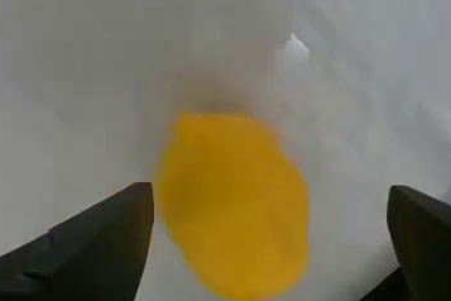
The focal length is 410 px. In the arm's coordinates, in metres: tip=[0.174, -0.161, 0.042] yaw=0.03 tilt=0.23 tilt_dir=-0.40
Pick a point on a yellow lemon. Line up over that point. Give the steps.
Yellow lemon: at (230, 195)
Where the gripper would land: (241, 129)
Offset right in the picture ≈ -0.008 m
Offset up in the picture ≈ -0.018 m
Picture right, in the arm's axes = (cos(yaw), sin(yaw)) = (cos(0.03), sin(0.03)) = (1.000, 0.030)
Picture up, in the arm's axes = (-sin(yaw), cos(yaw)) = (-0.030, 1.000)
Move = offset right × picture right + offset up × picture up = -0.008 × (1.000, 0.030) + (-0.018) × (-0.030, 1.000) = (-0.007, -0.018) m
Target = tip + move = (0.174, -0.161) + (-0.007, -0.018) = (0.167, -0.179) m
Length of the move = √((-0.007)² + (-0.018)²) = 0.019 m
Lined up before moving (within 0.02 m)? 0.019 < 0.02, so yes
